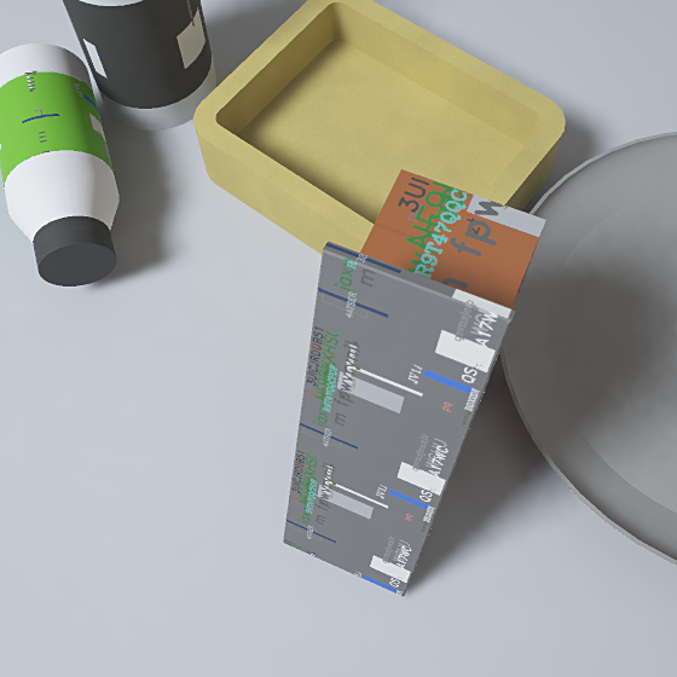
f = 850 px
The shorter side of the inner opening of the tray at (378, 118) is 3.3 inches.
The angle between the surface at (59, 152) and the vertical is 74 degrees.
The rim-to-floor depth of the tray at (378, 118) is 0.9 inches.
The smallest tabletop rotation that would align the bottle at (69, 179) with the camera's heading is 15 degrees.
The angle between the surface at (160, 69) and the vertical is 0 degrees.
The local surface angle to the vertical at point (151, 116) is 0 degrees.
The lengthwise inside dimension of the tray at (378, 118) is 4.3 inches.
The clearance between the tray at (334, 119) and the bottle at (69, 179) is 1.5 inches.
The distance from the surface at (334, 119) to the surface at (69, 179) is 4.7 inches.
